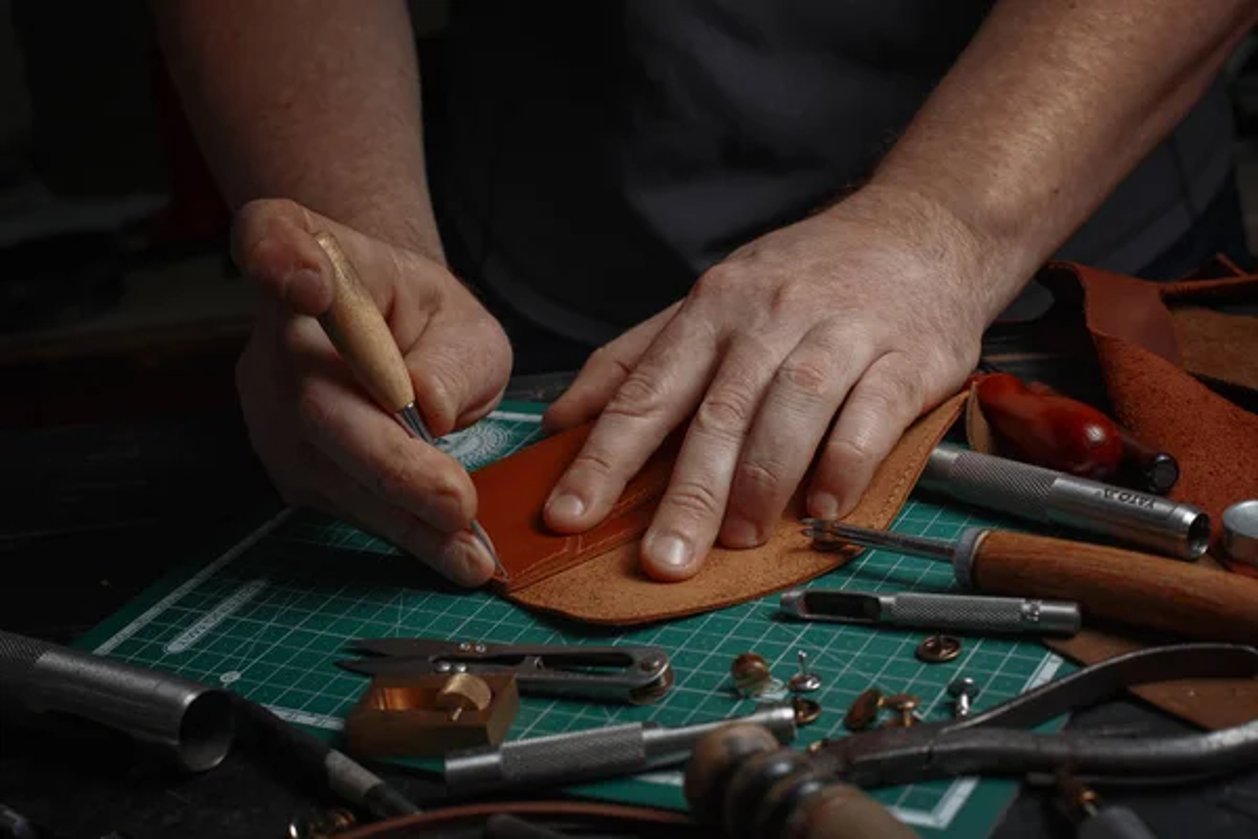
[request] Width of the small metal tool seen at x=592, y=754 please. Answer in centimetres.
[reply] About 1.3 centimetres.
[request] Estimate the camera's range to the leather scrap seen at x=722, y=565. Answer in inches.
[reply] Looks like 29.5 inches.
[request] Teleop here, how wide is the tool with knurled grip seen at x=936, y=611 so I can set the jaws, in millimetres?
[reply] Looks like 10 millimetres.
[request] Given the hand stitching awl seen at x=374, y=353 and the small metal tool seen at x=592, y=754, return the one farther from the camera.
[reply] The hand stitching awl is deeper.
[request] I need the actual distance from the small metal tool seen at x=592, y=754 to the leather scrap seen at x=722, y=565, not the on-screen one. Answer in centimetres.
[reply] It's about 11.9 centimetres.
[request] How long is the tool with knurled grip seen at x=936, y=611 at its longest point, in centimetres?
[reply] I'd say 9.0 centimetres.
